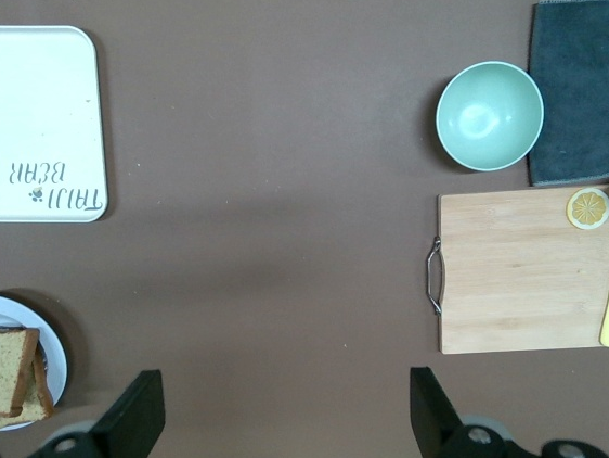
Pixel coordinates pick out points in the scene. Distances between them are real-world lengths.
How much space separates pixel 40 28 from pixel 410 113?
0.514 meters

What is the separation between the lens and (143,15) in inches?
21.99

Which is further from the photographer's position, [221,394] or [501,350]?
[221,394]

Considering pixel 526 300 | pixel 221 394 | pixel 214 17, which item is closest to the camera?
pixel 214 17

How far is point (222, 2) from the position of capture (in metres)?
0.550

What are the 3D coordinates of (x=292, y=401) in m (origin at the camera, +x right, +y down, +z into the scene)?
(-0.019, 0.265, 0.652)

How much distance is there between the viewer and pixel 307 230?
60.1cm

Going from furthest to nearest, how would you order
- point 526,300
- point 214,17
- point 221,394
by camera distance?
point 221,394
point 526,300
point 214,17

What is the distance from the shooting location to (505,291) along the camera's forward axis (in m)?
0.591

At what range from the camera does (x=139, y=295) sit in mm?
633

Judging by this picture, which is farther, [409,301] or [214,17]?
[409,301]

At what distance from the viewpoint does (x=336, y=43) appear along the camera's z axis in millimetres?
552

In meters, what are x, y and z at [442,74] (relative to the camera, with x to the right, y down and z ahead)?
(0.185, -0.207, 0.551)

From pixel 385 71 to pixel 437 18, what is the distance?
94 millimetres

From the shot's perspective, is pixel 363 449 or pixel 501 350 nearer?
pixel 501 350

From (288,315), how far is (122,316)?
25.2 centimetres

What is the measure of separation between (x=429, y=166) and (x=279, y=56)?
253mm

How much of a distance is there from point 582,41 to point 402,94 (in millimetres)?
242

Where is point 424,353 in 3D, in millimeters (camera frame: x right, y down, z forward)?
(179, 186, 625)

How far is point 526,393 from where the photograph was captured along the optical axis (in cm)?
62.7

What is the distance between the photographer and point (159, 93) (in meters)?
0.576

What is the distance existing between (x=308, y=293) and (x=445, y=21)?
1.368ft

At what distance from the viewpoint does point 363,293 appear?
61.4cm
